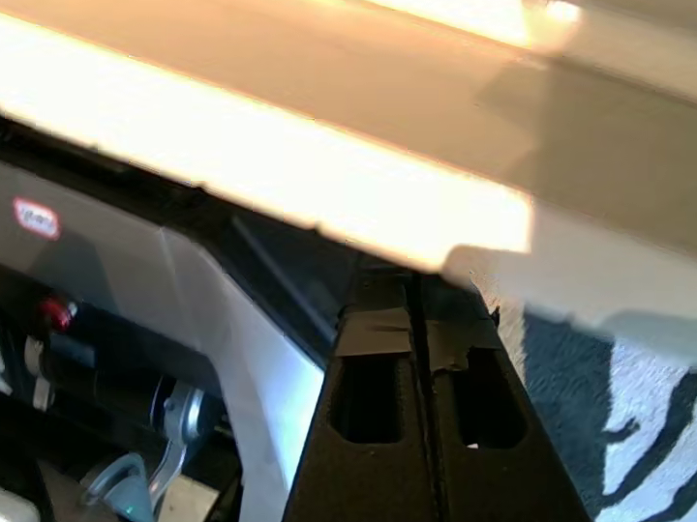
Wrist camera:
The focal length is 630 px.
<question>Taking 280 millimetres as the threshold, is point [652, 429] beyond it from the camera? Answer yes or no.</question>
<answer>Yes</answer>
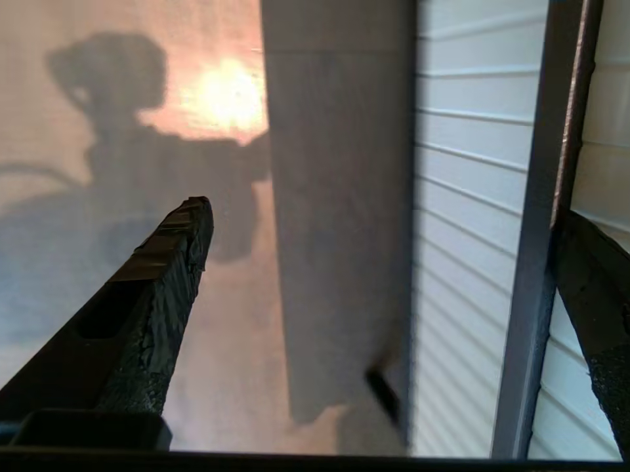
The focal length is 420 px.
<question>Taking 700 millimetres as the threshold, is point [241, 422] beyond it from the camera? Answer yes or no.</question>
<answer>No</answer>
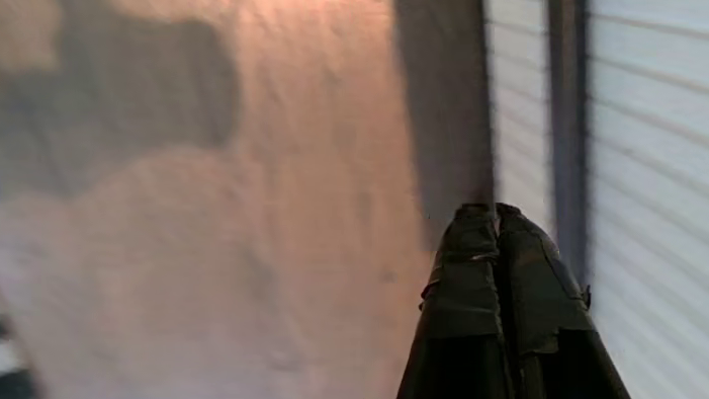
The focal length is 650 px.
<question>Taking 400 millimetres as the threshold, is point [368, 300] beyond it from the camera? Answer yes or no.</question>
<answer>Yes</answer>
